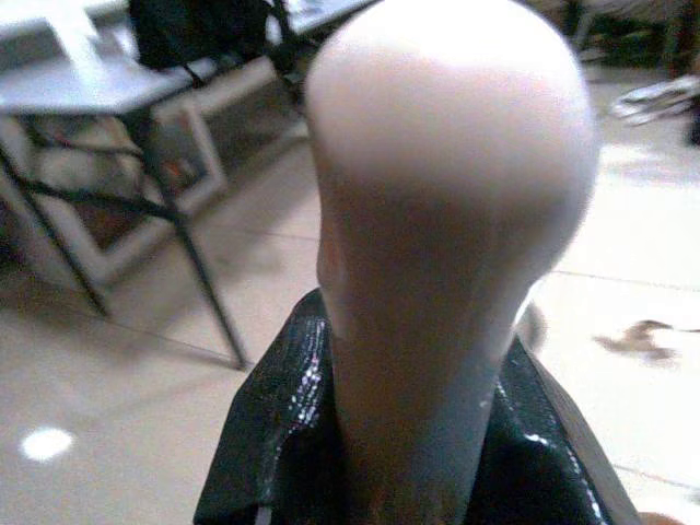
Operator: Does pixel column 653, row 316 or pixel column 427, row 125 sit farther from the camera?
Robot: Pixel column 653, row 316.
Operator: Find the depth of pixel column 433, row 105. (in centimeters)
Robot: 5.4 centimetres.
Operator: How far from the camera would you say pixel column 510, row 140 is? (in centimeters)
Robot: 5.4 centimetres.
